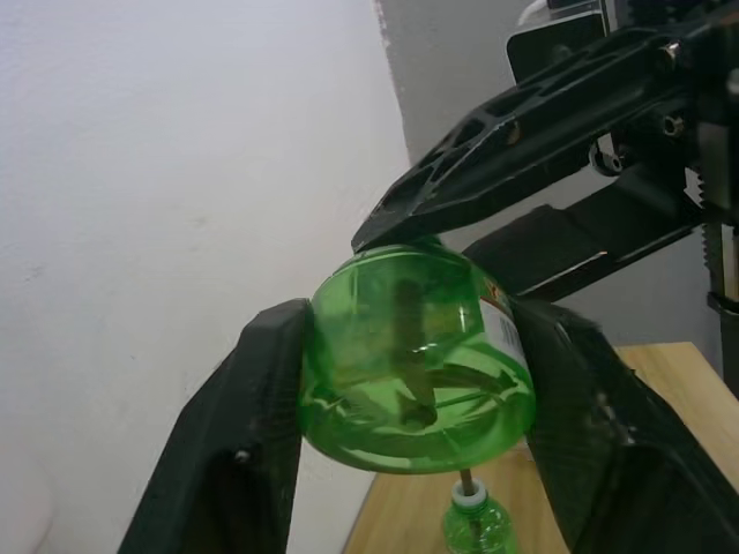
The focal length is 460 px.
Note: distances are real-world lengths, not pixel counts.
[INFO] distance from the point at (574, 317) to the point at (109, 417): 17.2 cm
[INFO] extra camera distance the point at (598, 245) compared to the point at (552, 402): 3.7 cm
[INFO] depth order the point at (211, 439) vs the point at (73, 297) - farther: The point at (73, 297)
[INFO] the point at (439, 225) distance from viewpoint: 8.8 cm
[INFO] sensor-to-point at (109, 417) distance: 17.3 cm
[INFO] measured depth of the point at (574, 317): 7.9 cm
